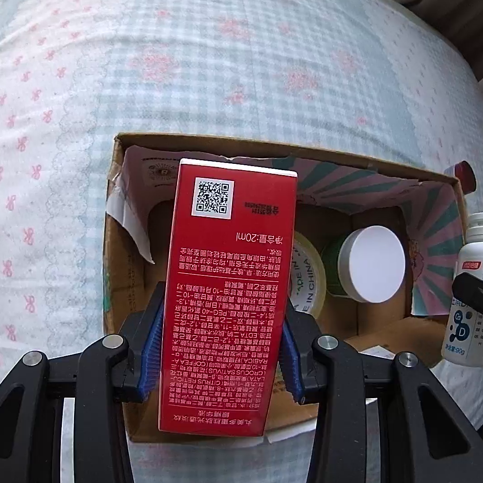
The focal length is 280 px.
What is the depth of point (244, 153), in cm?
16.6
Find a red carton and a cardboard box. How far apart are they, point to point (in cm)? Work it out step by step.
Red carton: pixel (232, 234), depth ≈ 8.7 cm
Cardboard box: pixel (410, 213), depth ≈ 27.6 cm
Gap across the image ≈ 22.2 cm
Depth gap = 27.6 - 8.7 = 18.9 cm
Distance = √(gap across the image² + depth gap²) = √(22.2² + 18.9²) = 29.2 cm
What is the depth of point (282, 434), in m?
0.134
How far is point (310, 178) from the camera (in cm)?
20.2
